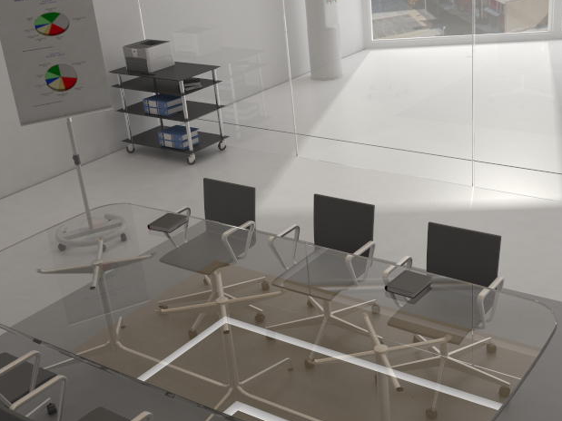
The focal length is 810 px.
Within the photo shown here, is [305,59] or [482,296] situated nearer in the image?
[482,296]

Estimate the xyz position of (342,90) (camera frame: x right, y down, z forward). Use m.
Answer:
(0.56, -1.09, 7.26)

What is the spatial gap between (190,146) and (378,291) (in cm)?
436

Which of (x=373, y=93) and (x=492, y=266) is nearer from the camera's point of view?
(x=492, y=266)

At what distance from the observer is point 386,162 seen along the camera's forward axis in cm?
726

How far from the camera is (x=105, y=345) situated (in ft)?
12.1

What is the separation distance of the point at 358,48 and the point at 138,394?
12.3 ft

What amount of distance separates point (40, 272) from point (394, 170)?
370 centimetres

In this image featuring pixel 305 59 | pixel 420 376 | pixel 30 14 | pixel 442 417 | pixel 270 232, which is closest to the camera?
pixel 442 417

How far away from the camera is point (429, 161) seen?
6960 mm

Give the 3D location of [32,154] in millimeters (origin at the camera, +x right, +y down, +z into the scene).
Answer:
(-2314, -521, 7763)

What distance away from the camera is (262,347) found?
352cm

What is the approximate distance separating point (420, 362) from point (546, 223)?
10.2 ft

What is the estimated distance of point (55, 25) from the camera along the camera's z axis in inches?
230

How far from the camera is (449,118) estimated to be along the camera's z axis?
21.9 feet

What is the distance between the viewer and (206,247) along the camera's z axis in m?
4.51

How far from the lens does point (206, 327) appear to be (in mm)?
3721

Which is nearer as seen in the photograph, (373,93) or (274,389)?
(274,389)

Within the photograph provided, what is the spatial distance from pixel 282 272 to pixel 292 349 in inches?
28.5

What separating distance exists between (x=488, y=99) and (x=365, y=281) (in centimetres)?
301

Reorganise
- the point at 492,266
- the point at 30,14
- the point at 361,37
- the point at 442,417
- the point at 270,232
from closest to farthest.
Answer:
the point at 442,417, the point at 492,266, the point at 30,14, the point at 270,232, the point at 361,37

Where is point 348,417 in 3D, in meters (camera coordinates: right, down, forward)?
(0.25, 0.78, 3.01)

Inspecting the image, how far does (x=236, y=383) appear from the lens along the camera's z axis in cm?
330
